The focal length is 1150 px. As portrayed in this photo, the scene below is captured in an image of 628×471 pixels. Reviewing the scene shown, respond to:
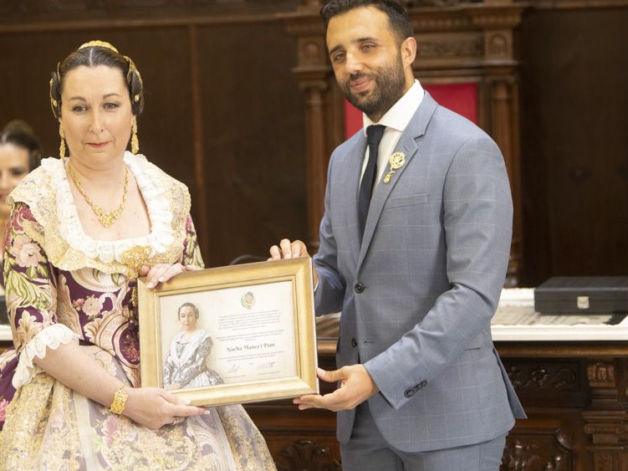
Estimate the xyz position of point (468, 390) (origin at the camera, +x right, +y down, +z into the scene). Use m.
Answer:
(0.34, 0.34, 2.55)

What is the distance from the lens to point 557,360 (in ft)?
11.0

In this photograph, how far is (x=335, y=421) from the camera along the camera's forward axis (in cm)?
367

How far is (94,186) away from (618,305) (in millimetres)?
1669

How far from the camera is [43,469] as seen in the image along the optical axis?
240cm

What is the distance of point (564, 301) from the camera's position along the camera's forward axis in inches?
138

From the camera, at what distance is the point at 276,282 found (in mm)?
2496

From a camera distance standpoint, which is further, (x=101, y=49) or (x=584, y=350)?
(x=584, y=350)

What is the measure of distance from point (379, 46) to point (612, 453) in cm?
150

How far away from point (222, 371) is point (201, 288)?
0.61 feet

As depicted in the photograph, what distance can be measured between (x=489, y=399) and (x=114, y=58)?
1.13 metres

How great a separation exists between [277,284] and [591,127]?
4.26 metres

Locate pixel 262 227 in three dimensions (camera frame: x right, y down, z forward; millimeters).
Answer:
(-311, -45, 6898)

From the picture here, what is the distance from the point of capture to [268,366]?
97.6 inches

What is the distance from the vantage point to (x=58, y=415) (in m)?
2.46

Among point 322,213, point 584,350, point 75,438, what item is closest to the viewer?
point 75,438

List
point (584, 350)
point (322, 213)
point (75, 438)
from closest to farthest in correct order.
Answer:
point (75, 438), point (584, 350), point (322, 213)

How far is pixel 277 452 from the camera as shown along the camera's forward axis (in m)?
3.72

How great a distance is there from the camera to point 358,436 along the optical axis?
267 centimetres

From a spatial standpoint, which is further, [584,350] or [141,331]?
[584,350]

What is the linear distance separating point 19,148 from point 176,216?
2.31m

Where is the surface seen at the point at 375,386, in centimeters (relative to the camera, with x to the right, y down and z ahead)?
(13, 33, 248)

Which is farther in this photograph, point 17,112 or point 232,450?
point 17,112
